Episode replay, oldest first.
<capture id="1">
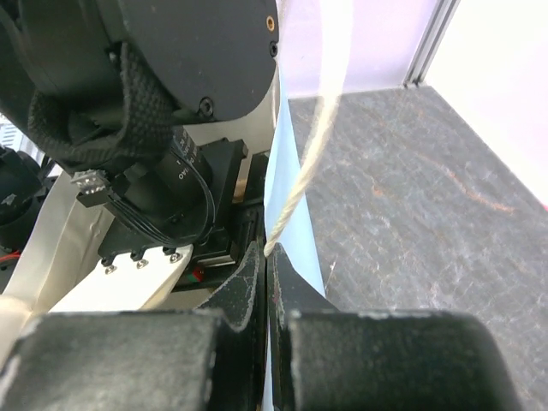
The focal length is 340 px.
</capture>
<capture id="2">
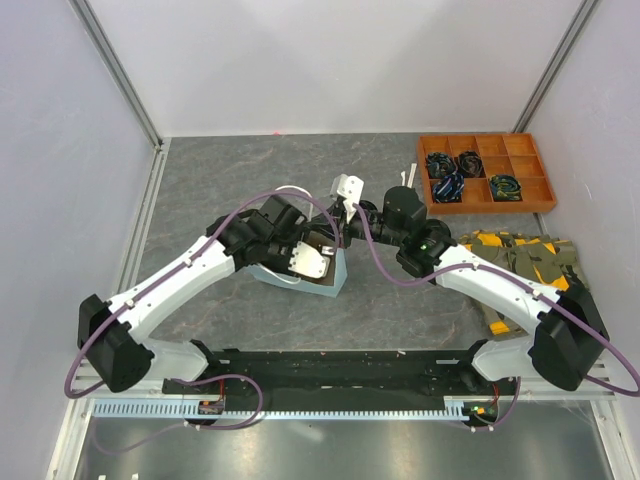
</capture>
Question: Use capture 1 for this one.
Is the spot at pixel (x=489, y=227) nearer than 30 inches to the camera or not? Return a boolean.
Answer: true

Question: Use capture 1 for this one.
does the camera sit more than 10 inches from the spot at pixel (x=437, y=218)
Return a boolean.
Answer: true

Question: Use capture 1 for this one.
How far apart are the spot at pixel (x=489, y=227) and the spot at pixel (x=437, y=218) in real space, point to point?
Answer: 3.1 inches

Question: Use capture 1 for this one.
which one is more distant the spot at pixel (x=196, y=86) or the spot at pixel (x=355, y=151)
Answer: the spot at pixel (x=355, y=151)

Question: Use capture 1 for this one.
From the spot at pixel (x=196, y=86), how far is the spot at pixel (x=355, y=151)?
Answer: 21.3 inches

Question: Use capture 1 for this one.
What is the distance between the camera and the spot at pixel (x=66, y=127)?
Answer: 4.4 inches

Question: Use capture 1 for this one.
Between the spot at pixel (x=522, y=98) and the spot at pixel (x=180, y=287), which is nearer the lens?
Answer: the spot at pixel (x=180, y=287)

